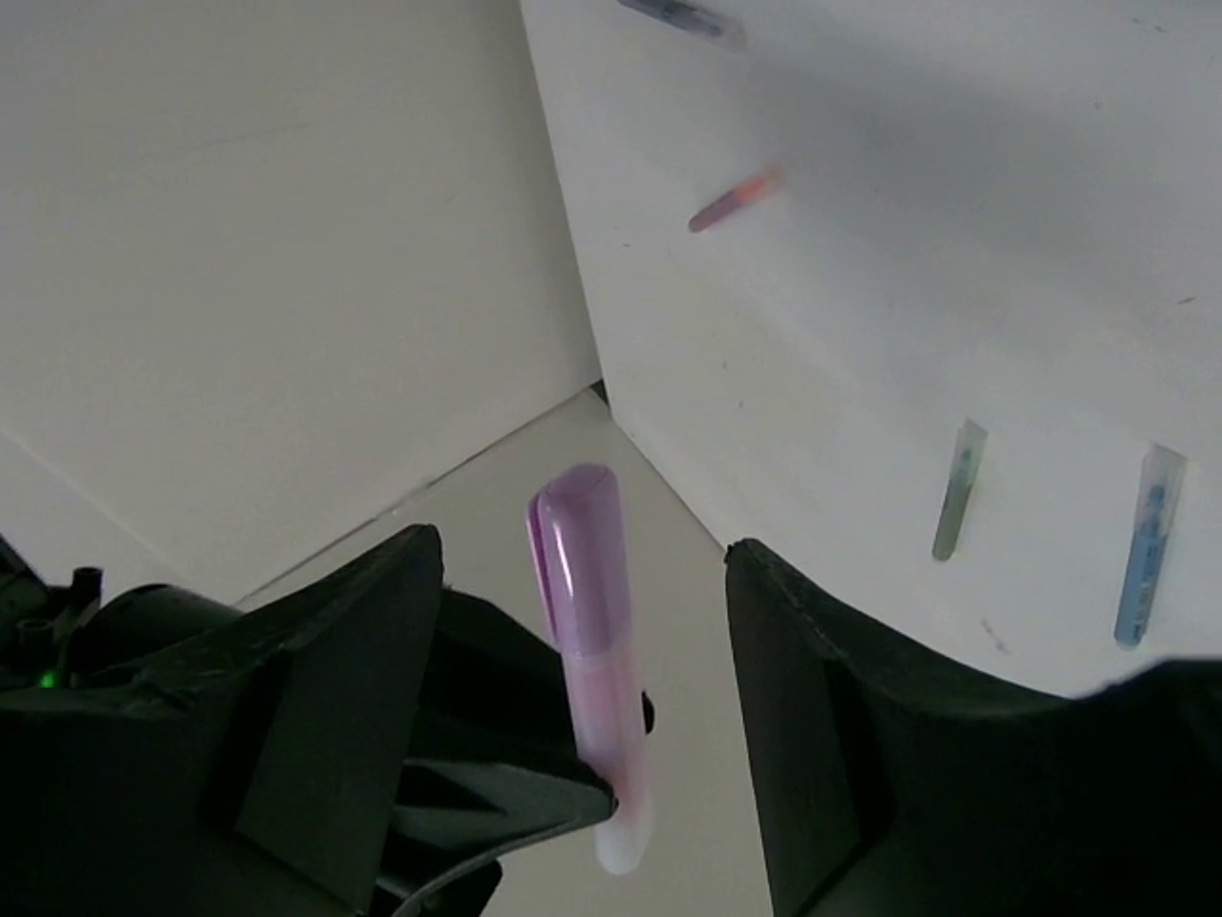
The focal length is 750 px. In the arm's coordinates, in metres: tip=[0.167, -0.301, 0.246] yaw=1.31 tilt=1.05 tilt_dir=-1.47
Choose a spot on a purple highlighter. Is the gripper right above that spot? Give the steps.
Purple highlighter: at (575, 520)
Going straight down, the gripper lands: right of the image
Gap right in the image ≈ -0.008 m
Gap up in the image ≈ -0.006 m
Image right, in the arm's axes = (cos(yaw), sin(yaw)) = (cos(1.31), sin(1.31)) = (0.258, 0.966)
Image up, in the arm's axes = (-sin(yaw), cos(yaw)) = (-0.966, 0.258)
Move = gap right · image right + gap up · image up = -0.008 · (0.258, 0.966) + (-0.006) · (-0.966, 0.258) = (0.004, -0.009) m
Goal = tip + move = (0.167, -0.301) + (0.004, -0.009) = (0.171, -0.310) m
Distance to move = √(0.004² + (-0.009)²) = 0.010 m
Lined up (within 0.02 m)? 0.010 < 0.02, so yes
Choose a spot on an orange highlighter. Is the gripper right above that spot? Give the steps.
Orange highlighter: at (757, 186)
Going straight down, the gripper lands: right of the image
Gap right in the image ≈ -0.192 m
Gap up in the image ≈ -0.207 m
Image right, in the arm's axes = (cos(yaw), sin(yaw)) = (cos(1.31), sin(1.31)) = (0.258, 0.966)
Image up, in the arm's axes = (-sin(yaw), cos(yaw)) = (-0.966, 0.258)
Move = gap right · image right + gap up · image up = -0.192 · (0.258, 0.966) + (-0.207) · (-0.966, 0.258) = (0.150, -0.239) m
Goal = tip + move = (0.167, -0.301) + (0.150, -0.239) = (0.317, -0.540) m
Distance to move = √(0.150² + (-0.239)²) = 0.282 m
Lined up (within 0.02 m)? 0.282 ≥ 0.02, so no
